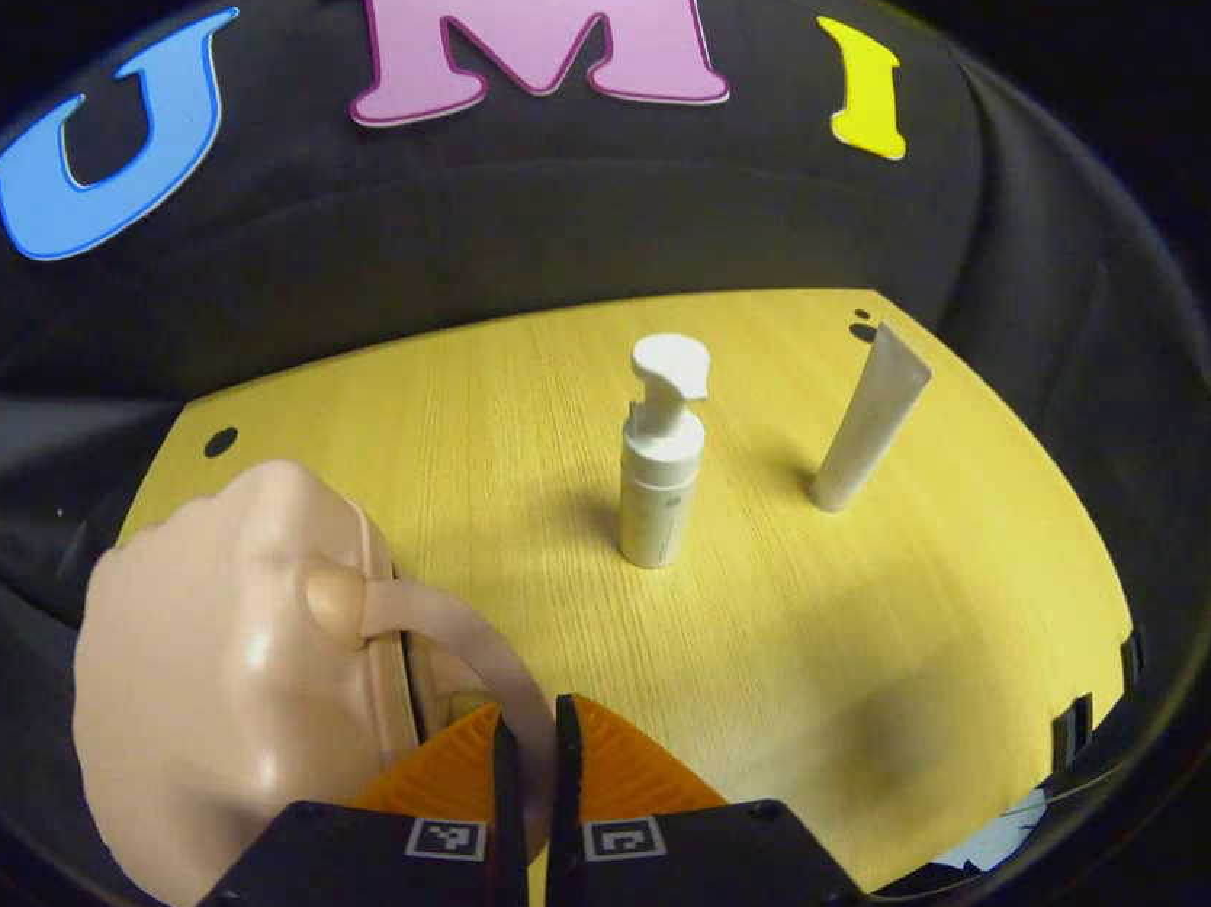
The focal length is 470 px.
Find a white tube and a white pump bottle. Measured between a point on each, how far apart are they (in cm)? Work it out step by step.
White tube: pixel (893, 378), depth ~ 22.2 cm
White pump bottle: pixel (661, 457), depth ~ 23.5 cm
Offset in the image plane ~ 16.3 cm
Depth offset = 23.5 - 22.2 = 1.3 cm
Total distance = sqrt(offset in the image plane**2 + depth offset**2) = sqrt(16.3**2 + 1.3**2) = 16.4 cm
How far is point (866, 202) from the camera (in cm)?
39.7
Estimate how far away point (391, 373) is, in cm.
51.0
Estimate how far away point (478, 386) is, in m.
0.478
